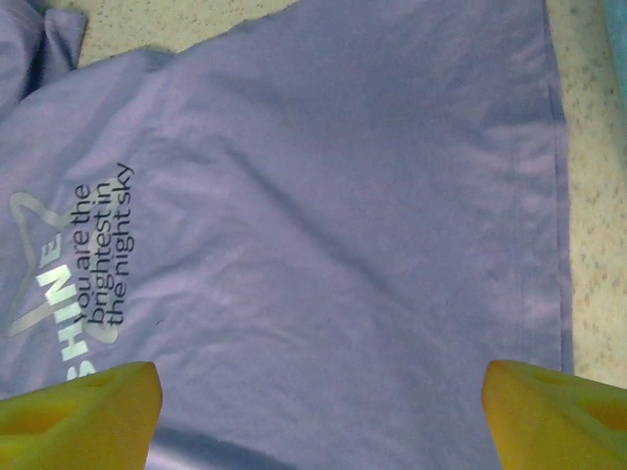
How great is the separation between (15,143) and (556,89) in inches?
17.49

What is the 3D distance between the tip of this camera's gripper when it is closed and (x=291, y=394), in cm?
17.9

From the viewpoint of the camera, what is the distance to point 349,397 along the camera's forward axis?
244 mm

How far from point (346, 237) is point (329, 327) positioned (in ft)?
0.197

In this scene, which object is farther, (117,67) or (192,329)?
(117,67)

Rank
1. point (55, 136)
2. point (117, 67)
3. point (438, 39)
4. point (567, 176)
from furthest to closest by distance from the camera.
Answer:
point (55, 136) > point (117, 67) > point (438, 39) > point (567, 176)

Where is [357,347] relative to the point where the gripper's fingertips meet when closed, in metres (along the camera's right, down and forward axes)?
(0.025, 0.034, 0.151)

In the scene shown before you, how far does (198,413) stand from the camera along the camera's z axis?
28.1 centimetres

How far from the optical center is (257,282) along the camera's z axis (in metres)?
0.271

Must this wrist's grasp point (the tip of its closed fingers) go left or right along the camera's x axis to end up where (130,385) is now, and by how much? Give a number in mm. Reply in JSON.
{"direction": "left", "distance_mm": 41}

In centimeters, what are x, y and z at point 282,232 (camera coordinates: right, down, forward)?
(-2.2, -0.4, 26.7)

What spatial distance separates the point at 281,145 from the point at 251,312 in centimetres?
12.0

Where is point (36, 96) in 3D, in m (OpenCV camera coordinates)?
(-0.244, -0.125, 0.333)

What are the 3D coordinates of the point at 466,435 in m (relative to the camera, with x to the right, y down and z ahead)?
(0.088, 0.113, 0.219)

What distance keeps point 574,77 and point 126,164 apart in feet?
1.056

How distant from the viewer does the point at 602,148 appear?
8.11 inches

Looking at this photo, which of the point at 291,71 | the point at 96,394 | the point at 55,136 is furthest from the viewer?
the point at 55,136

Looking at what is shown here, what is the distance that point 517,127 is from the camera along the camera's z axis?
0.723 feet

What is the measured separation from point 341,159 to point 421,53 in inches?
3.27

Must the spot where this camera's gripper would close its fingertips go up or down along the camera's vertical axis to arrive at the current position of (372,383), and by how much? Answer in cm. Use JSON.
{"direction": "down", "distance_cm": 5.6}

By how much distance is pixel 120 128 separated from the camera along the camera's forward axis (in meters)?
0.324

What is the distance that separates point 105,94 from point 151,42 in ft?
0.200

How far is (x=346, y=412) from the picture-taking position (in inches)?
9.59

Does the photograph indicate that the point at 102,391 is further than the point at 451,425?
No

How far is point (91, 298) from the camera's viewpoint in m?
0.324

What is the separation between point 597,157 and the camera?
20.7cm
